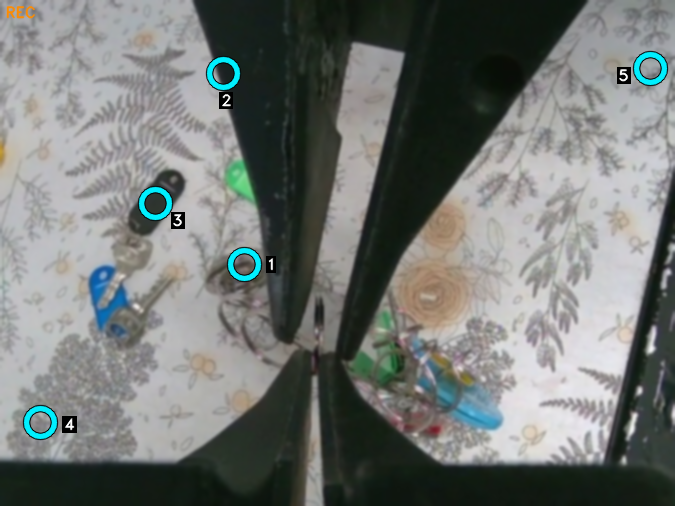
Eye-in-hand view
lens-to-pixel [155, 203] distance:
35.6 cm
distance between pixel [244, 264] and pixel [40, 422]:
16.3 cm
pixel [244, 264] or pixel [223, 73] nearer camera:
pixel [223, 73]
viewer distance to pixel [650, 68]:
32.7 cm
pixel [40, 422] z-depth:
33.1 cm
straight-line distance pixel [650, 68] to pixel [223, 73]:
31.7 cm
